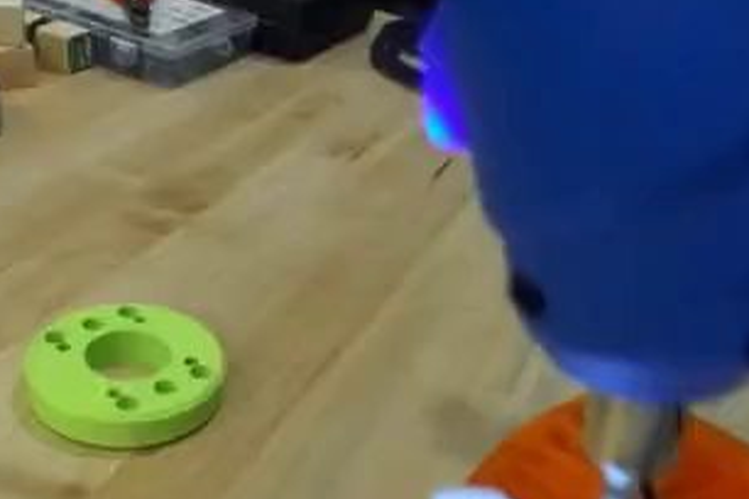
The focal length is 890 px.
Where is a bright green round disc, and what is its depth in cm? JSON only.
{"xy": [123, 363], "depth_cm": 42.2}
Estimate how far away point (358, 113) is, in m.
0.732
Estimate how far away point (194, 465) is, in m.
0.386
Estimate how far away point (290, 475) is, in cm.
39.2
